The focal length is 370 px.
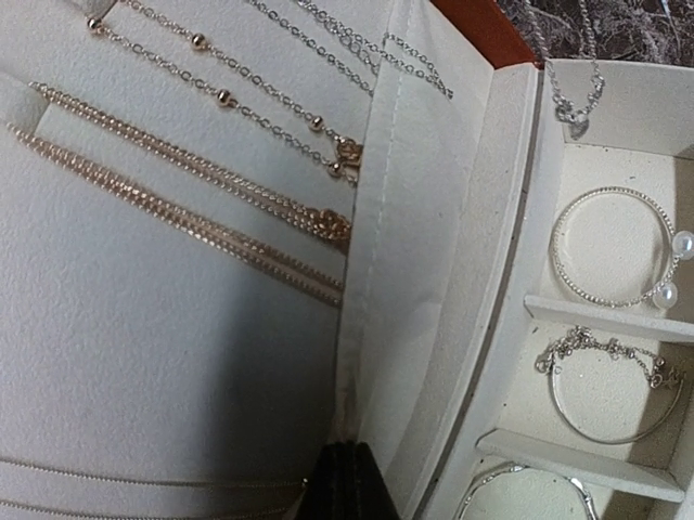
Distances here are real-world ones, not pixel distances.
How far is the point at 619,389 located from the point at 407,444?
3.68 inches

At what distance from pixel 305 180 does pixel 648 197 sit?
0.149 m

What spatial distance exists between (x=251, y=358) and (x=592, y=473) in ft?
0.371

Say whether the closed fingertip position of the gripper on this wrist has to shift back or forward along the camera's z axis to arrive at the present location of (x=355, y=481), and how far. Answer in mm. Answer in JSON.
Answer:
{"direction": "back", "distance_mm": 19}

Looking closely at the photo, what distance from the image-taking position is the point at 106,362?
6.4 centimetres

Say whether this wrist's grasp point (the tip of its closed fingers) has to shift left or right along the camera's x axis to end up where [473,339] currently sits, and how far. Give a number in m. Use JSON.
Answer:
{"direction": "right", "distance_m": 0.038}

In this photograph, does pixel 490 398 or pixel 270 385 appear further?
pixel 490 398

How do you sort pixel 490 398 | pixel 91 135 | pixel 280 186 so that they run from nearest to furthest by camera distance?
pixel 91 135 < pixel 280 186 < pixel 490 398

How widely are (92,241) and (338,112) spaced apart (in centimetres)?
6.5

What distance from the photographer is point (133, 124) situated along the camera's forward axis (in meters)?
0.063

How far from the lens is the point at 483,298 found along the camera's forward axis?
0.106 meters

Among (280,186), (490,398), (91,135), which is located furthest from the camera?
(490,398)

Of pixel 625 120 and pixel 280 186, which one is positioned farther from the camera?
pixel 625 120

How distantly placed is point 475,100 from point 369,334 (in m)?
0.091

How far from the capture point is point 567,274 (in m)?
0.140

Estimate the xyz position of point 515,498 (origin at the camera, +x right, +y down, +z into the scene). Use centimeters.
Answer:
(7.4, 9.9, 12.0)

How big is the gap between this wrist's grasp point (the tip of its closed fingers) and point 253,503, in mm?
29

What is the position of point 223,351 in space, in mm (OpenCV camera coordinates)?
(-25, 20, 79)

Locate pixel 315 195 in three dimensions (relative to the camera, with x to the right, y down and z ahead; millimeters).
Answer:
(-5, -16, 88)

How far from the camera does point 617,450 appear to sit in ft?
0.349

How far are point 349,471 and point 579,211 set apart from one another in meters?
0.145

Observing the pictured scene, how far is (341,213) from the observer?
93 mm

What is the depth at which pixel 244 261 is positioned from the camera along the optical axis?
0.080 meters

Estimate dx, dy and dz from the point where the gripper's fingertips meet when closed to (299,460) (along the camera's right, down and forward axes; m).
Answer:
(-0.013, 0.002, 0.001)

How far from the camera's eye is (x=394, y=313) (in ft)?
0.334

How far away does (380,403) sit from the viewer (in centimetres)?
10.1
